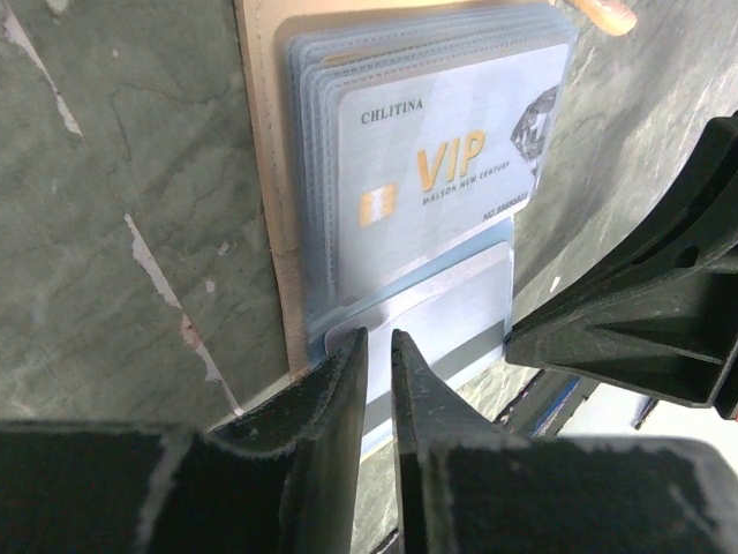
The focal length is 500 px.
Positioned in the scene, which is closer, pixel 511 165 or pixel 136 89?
pixel 136 89

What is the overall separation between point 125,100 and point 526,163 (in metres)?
0.114

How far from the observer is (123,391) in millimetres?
111

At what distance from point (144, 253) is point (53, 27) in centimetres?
4.1

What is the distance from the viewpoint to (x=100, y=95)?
0.084 metres

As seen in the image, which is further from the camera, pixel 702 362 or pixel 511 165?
pixel 702 362

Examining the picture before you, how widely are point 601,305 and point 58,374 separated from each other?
0.549ft

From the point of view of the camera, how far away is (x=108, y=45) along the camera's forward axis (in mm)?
81

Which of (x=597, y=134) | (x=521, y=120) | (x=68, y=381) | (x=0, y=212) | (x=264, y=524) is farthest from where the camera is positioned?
(x=597, y=134)

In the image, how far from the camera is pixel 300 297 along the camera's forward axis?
5.26 inches

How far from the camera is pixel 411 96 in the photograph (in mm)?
105

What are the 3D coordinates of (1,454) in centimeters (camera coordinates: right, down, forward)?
(-2.4, 1.2, 3.4)

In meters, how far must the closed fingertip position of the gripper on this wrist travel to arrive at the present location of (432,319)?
0.031

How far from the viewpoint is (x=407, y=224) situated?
5.10 inches

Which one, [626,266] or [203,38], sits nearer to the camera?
[203,38]

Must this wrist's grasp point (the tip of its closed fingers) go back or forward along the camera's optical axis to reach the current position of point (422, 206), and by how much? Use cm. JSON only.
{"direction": "back", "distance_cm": 2.0}

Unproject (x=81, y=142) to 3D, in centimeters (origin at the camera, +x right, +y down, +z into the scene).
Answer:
(-4.7, -2.2, 8.5)

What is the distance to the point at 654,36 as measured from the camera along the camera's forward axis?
21.8 cm

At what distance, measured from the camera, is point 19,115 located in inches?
3.06

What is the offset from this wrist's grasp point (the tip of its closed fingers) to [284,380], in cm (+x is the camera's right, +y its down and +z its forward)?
(-2.7, 1.1, -0.4)

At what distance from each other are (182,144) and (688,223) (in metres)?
0.170

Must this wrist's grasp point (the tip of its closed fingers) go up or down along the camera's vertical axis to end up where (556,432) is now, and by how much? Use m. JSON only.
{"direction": "down", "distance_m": 0.110}

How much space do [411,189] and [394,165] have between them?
0.035 ft

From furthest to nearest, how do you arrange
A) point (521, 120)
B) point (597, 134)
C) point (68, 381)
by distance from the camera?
point (597, 134) → point (521, 120) → point (68, 381)

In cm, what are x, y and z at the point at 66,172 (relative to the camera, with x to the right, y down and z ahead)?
(-5.0, -1.7, 8.5)

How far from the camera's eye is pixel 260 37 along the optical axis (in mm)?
97

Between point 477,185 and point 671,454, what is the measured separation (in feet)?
0.384
